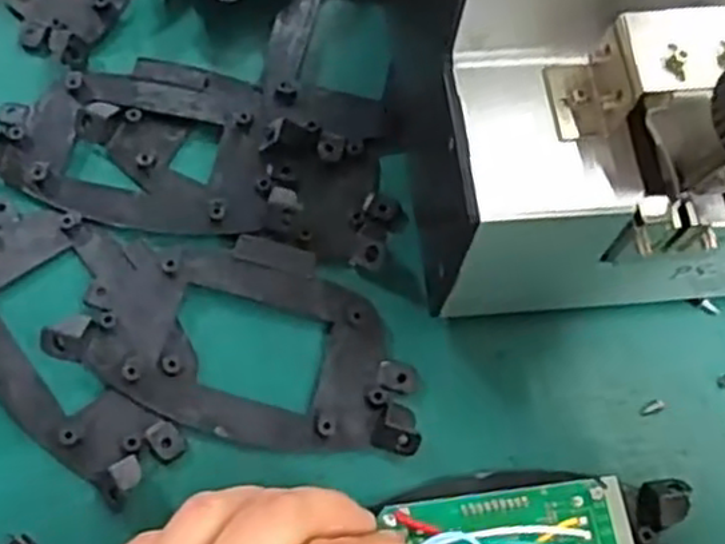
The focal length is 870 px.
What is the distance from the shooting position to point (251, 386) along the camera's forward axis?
29.5 cm

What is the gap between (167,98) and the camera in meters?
0.336

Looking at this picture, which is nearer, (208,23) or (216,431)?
(216,431)

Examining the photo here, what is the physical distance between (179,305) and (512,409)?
0.401ft

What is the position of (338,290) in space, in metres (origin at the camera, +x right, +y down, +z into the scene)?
(-0.009, 0.007, 0.312)

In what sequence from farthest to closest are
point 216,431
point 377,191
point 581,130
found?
point 377,191 > point 216,431 > point 581,130

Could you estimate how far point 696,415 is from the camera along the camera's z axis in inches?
12.09

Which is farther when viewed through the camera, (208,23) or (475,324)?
(208,23)

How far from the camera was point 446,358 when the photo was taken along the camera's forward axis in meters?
0.307

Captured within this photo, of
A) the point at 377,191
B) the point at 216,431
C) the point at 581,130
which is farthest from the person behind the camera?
the point at 377,191

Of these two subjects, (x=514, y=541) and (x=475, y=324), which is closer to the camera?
(x=514, y=541)

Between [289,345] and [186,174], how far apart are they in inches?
3.14

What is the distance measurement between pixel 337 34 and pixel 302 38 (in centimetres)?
1.4

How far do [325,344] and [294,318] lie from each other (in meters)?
0.014

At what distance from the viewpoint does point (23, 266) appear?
31.0cm

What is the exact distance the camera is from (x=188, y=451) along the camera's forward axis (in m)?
0.287

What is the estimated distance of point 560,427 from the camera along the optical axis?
0.302 meters

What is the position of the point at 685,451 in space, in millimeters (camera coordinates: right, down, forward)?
(111, 62, 302)

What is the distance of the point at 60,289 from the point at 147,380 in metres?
0.049

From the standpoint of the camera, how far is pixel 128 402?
0.948ft

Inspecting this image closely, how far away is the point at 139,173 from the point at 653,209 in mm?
186

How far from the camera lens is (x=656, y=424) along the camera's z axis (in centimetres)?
30.4

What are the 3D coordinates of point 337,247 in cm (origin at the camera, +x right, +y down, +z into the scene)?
(-1.0, -0.9, 31.8)
